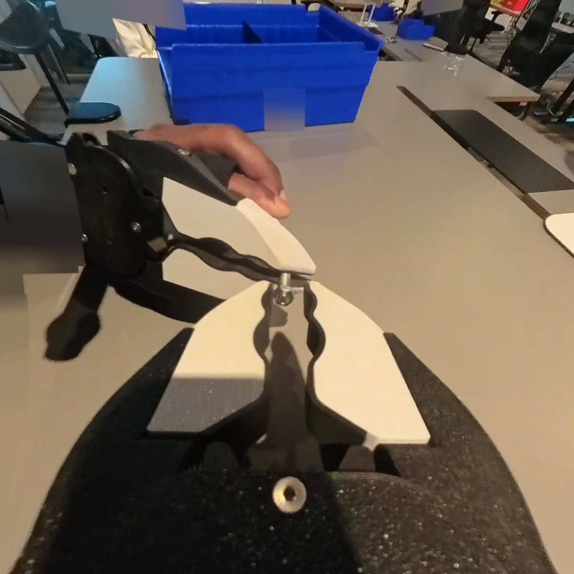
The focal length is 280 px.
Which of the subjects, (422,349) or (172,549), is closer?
(172,549)

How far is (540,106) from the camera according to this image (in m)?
3.723

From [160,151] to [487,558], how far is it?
17.4 centimetres

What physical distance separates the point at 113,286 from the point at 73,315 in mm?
37

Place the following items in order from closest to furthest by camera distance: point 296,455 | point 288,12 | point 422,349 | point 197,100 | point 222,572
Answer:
point 222,572 < point 296,455 < point 422,349 < point 197,100 < point 288,12

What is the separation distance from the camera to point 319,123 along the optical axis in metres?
0.455

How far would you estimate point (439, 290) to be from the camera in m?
0.263

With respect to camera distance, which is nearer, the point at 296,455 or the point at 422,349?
the point at 296,455

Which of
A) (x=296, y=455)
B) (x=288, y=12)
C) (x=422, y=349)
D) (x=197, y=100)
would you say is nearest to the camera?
(x=296, y=455)

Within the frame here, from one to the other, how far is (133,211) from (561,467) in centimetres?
31.3

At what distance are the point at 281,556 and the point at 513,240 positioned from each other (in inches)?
15.26

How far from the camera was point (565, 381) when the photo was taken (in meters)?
0.213

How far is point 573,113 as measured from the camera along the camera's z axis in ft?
11.650

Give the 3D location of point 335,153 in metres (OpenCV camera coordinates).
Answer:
(0.070, -0.191, 0.409)

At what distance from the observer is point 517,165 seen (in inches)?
16.61

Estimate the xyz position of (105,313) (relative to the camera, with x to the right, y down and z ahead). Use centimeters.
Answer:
(-15.0, 2.2, 22.5)

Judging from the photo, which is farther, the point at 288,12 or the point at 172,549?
the point at 288,12

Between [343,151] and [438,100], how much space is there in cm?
31.3

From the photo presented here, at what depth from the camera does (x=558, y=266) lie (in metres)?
0.293

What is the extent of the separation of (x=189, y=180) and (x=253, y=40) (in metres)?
0.472

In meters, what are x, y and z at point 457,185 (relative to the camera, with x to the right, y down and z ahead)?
(0.229, -0.135, 0.378)

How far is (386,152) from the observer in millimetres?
421

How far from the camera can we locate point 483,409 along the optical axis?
195 millimetres
